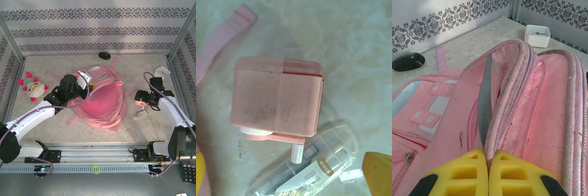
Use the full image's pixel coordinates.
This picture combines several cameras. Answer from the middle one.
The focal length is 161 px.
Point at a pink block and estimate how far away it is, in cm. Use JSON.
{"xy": [277, 100], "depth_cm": 13.1}
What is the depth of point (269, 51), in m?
0.188
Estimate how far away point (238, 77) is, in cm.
13.7
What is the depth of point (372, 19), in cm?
17.0
